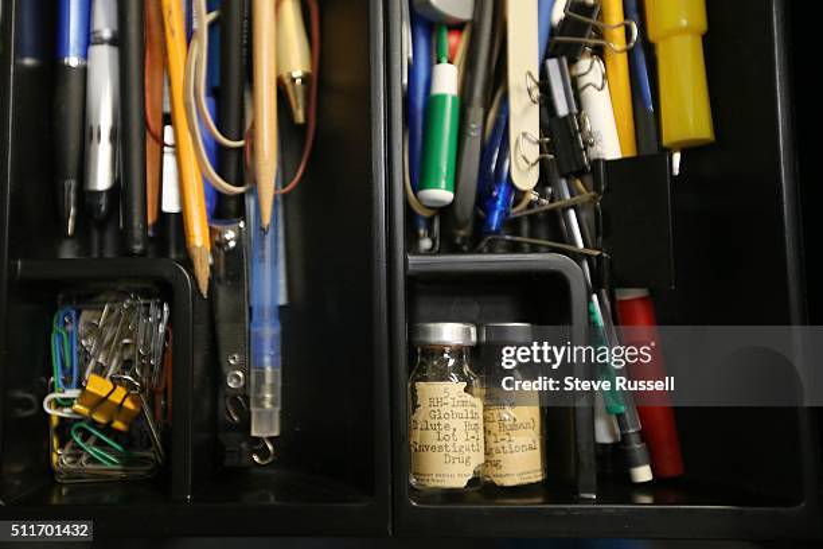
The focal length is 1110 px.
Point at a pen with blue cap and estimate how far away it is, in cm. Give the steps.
Position in the image: (262, 322)
Edge pixels: (254, 193), (265, 437)
Span in the image = √((265 - 254)² + (437 - 193)²) = 244 px
Real span ≈ 8.4 cm
Depth = focal length · real span / span in the image = 1110 · 8.4 / 244 = 38.2 cm
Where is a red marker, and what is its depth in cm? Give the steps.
Position in the image: (654, 370)
Edge pixels: (632, 289), (670, 477)
Span in the image = √((670 - 632)² + (477 - 289)²) = 192 px
Real span ≈ 6.4 cm
Depth = focal length · real span / span in the image = 1110 · 6.4 / 192 = 37.0 cm
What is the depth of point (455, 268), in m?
0.357
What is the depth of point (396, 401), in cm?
35.1
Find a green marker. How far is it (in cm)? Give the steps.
Position in the image: (440, 131)
Edge pixels: (436, 206), (445, 26)
Span in the image = √((445 - 436)² + (206 - 26)²) = 180 px
Real span ≈ 6.0 cm
Depth = focal length · real span / span in the image = 1110 · 6.0 / 180 = 37.0 cm
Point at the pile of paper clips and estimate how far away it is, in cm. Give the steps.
Position in the image: (109, 388)
Edge pixels: (101, 479), (117, 292)
Span in the image = √((117 - 101)² + (479 - 292)²) = 188 px
Real span ≈ 6.3 cm
Depth = focal length · real span / span in the image = 1110 · 6.3 / 188 = 37.2 cm
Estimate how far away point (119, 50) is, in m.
0.376
